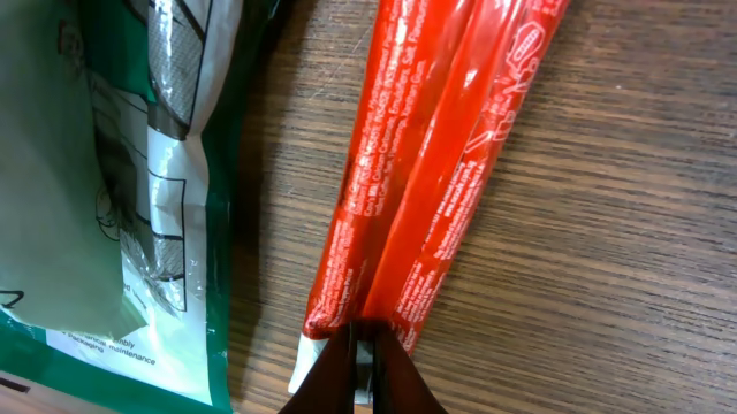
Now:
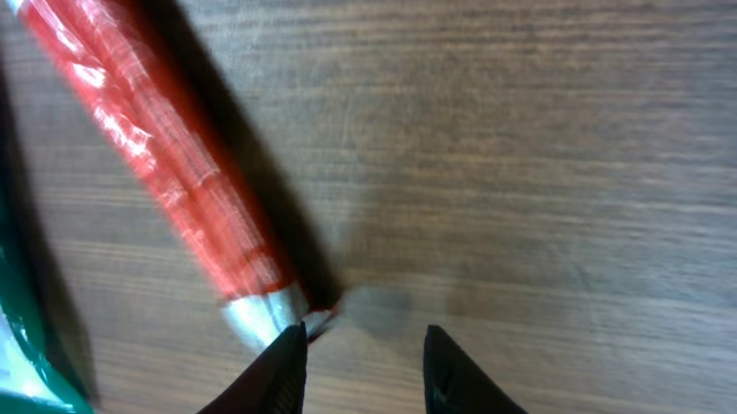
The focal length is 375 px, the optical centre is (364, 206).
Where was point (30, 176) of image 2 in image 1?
[295, 101]
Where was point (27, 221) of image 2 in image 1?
[252, 167]
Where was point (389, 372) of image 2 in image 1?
out of view
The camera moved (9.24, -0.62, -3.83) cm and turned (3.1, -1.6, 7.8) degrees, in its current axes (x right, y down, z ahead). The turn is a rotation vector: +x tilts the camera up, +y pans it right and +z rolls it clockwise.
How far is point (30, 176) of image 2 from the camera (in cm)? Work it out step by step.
Same point in image 1: (295, 101)
Lens distortion: small
With the camera's turn undone = (295, 101) rotated by (-3.1, 1.6, -7.8) degrees = (295, 132)
Parallax in x = 295 - 30 = 265 px
Pixels from centre = 295 - 364 = -69 px
Depth = (focal length × move right - pixels from centre × move ahead) / parallax = (375 × 9.24 - (-69) × (-3.83)) / 265 = (3465 - 264.27) / 265 = 3200.73 / 265 = 12.1 cm
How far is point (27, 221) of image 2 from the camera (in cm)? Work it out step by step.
Same point in image 1: (252, 167)
Lens distortion: small
With the camera's turn undone = (252, 167) rotated by (-3.1, 1.6, -7.8) degrees = (261, 202)
Parallax in x = 261 - 27 = 234 px
Pixels from centre = 261 - 364 = -103 px
Depth = (focal length × move right - pixels from centre × move ahead) / parallax = (375 × 9.24 - (-103) × (-3.83)) / 234 = (3465 - 394.49) / 234 = 3070.51 / 234 = 13.1 cm
